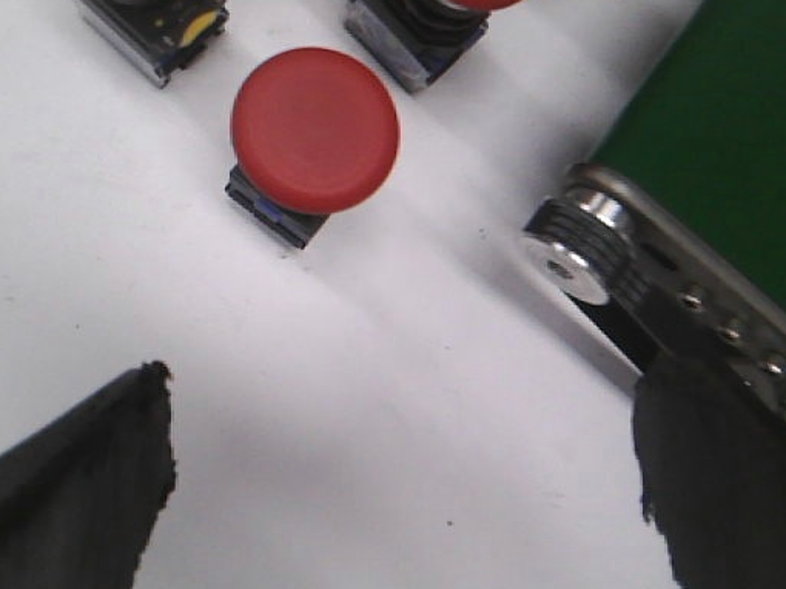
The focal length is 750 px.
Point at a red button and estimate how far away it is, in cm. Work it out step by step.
Pixel: (315, 121)
Opposite edges: (231, 131), (398, 131)
Size in pixels = 398 − 231 = 167 px
Physical size ≈ 3.8 cm
Distance from the camera = focal length × physical size ÷ size in pixels = 750 × 3.8 ÷ 167 = 17.1 cm
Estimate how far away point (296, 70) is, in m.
0.171
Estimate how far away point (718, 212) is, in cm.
19.4
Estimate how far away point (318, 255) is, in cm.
24.2
